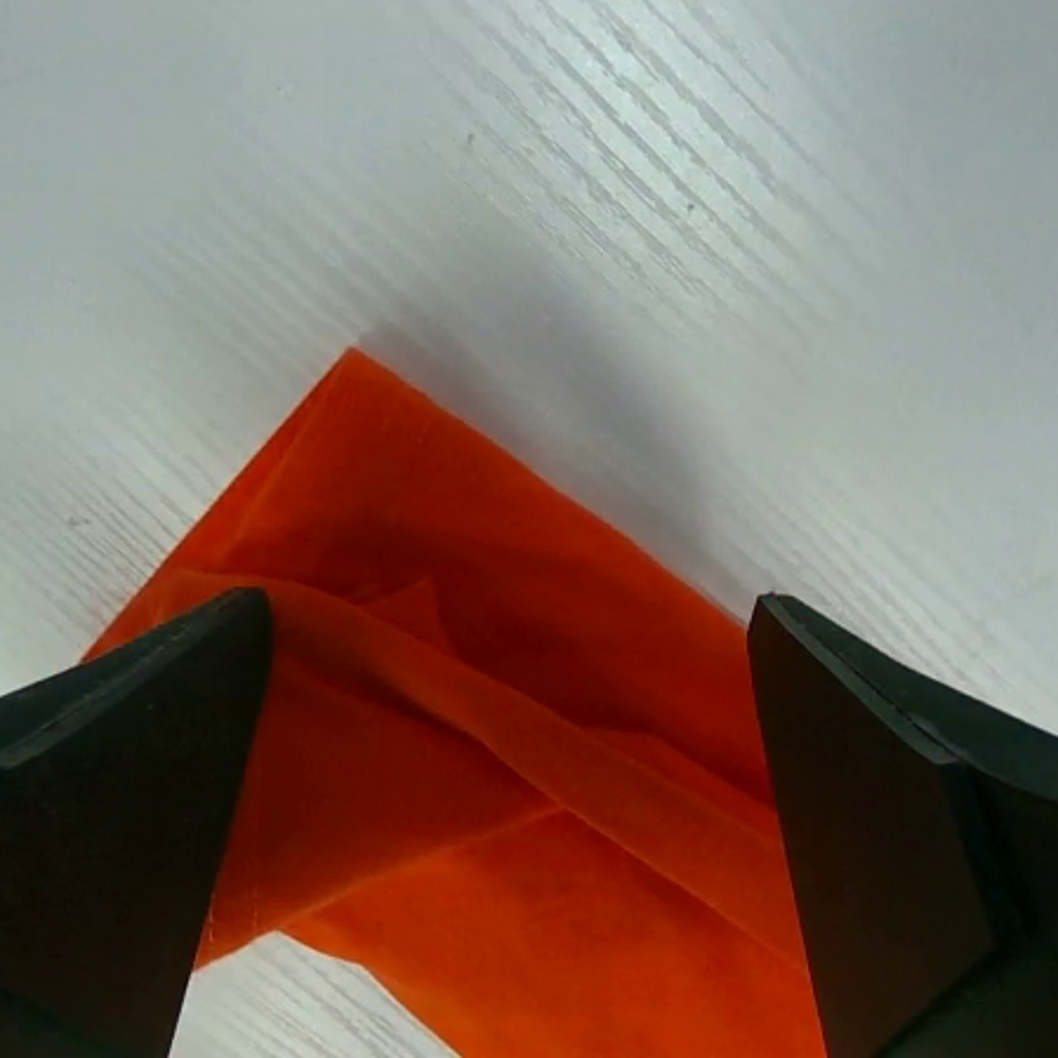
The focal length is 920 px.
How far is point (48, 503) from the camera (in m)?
0.172
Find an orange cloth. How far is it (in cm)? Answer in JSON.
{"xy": [510, 809], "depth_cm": 16.5}
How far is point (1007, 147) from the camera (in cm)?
15.8
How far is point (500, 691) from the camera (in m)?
0.160
